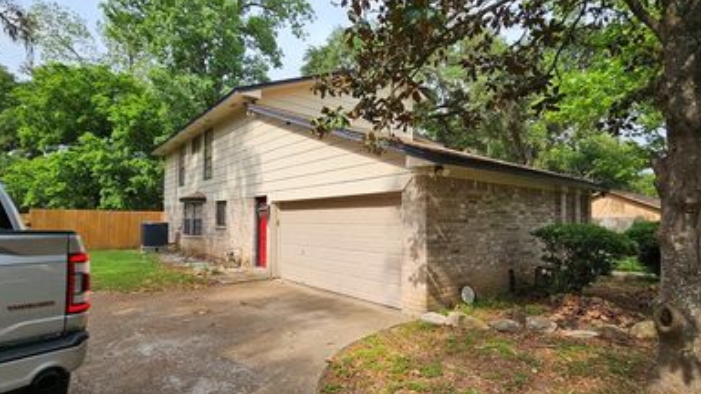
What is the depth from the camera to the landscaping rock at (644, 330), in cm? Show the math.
Edge pixels: (629, 330), (656, 330)
Real span across the line of sight ≈ 36.3 cm
Span in the image = 656 - 629 = 27 px
Focal length ≈ 400 px
Depth = focal length × real span / span in the image = 400 × 36.3 / 27 = 537.8 cm
